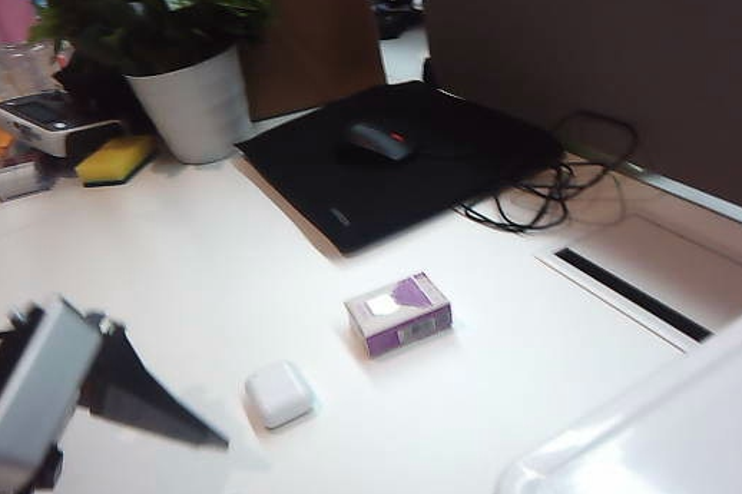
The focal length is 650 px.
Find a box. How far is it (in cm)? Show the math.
Position in the image: (408, 311)
Edges: (355, 331), (444, 296)
Span in the image = sqrt((444 - 355)**2 + (331 - 296)**2) = 96 px
Real span ~ 7.7 cm
Distance = focal length * real span / span in the image = 650 * 7.7 / 96 = 52.1 cm
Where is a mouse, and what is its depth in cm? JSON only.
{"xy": [367, 136], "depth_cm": 75.5}
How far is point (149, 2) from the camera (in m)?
0.808
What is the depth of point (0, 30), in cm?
171.2
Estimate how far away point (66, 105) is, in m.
1.019
